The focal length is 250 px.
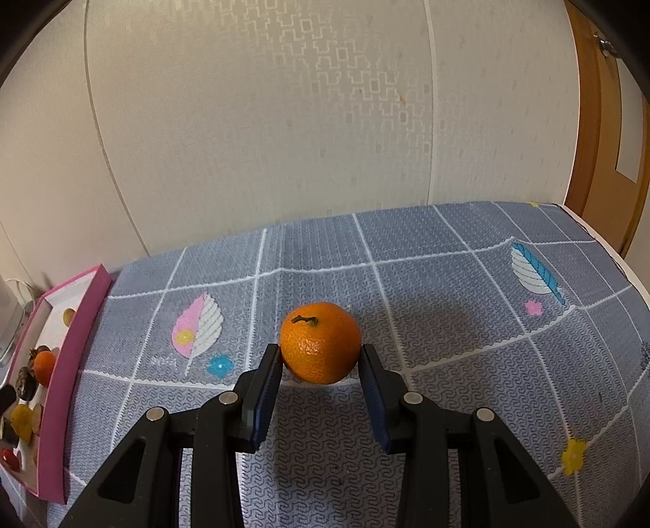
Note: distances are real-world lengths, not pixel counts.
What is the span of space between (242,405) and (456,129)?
1.088ft

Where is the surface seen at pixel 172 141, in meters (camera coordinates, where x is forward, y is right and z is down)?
(0.203, -0.158, -0.151)

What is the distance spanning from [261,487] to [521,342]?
19.0 centimetres

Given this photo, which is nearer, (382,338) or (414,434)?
(414,434)

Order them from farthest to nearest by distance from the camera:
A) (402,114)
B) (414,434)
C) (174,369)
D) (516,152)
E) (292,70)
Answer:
(516,152) > (402,114) > (292,70) > (174,369) > (414,434)

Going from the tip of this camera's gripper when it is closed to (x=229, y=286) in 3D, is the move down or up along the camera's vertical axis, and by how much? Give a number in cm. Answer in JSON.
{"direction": "up", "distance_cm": 3.3}

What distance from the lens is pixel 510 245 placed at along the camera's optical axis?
20.8cm

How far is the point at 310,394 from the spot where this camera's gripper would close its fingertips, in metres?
0.03

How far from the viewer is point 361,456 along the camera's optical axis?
10.4cm

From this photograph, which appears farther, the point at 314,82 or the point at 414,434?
the point at 314,82

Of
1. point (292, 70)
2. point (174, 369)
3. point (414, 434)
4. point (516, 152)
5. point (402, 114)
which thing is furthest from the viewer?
point (516, 152)

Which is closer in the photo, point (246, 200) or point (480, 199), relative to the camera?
point (246, 200)

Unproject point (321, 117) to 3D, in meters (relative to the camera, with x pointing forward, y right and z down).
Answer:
(0.215, 0.002, -0.167)

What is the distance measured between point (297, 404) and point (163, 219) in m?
0.27

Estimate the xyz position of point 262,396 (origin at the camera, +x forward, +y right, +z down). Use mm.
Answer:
(80, -20, 39)

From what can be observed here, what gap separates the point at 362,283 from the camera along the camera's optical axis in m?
0.20

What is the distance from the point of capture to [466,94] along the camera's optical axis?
0.20 m

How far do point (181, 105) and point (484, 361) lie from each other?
1.126 ft

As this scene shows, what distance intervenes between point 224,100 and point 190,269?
0.593 ft

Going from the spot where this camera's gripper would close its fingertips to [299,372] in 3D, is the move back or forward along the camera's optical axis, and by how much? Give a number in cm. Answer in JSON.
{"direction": "back", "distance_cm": 2.2}

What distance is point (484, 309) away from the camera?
162mm

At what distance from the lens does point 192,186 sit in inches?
9.52

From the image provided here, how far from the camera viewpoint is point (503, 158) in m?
0.25

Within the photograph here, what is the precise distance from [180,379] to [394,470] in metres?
0.15

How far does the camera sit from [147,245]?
11.01 inches

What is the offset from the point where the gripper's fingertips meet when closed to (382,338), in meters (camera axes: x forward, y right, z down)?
(0.029, 0.040, 0.000)

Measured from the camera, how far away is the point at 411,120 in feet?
0.72
